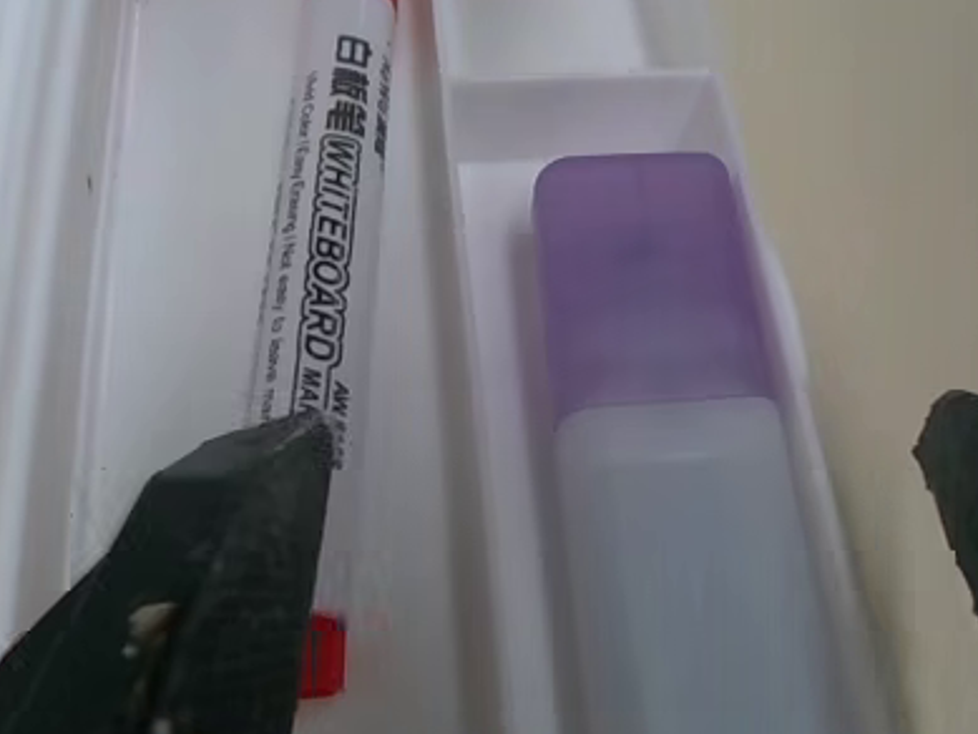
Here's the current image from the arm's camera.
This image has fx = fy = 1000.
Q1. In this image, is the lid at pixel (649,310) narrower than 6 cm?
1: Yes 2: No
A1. 1

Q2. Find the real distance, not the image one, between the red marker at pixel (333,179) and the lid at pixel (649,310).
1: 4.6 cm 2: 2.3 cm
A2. 1

